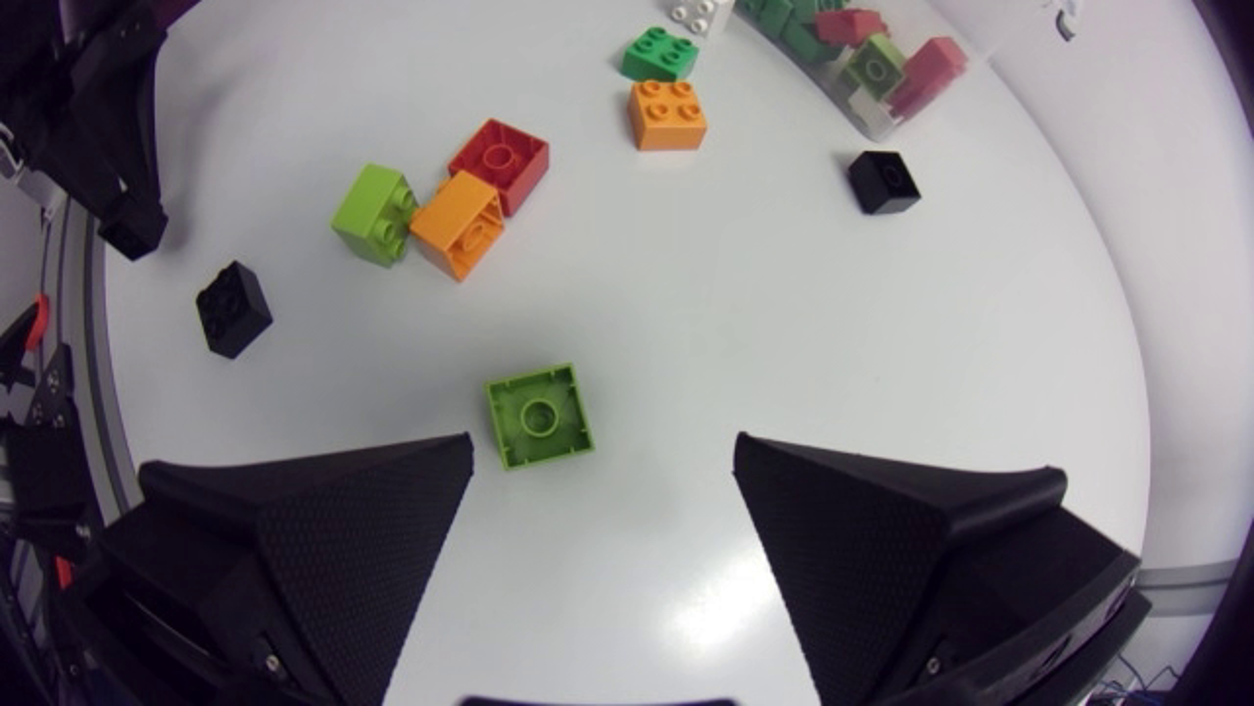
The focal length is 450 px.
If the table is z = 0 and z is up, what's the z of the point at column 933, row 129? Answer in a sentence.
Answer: Measured up from the table, the point at column 933, row 129 is at 0 mm.
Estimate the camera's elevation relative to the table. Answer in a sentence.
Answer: The lens's height over the table is 174 mm.
